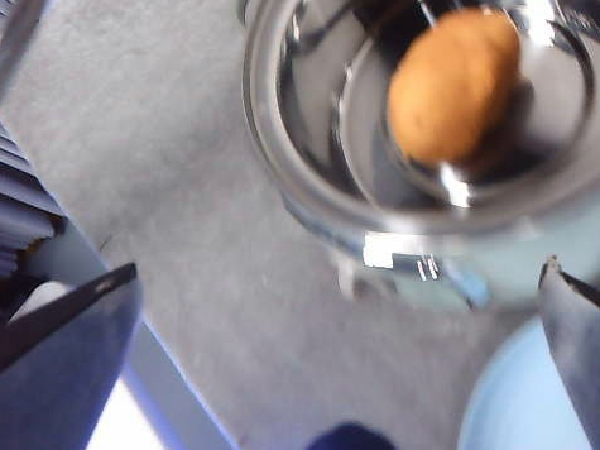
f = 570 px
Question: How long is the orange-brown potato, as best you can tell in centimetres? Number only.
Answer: 9.3

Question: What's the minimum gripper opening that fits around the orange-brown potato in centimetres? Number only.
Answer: 6.5

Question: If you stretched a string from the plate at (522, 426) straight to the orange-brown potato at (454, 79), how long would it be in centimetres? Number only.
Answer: 19.6

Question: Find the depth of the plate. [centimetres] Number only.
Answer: 31.7

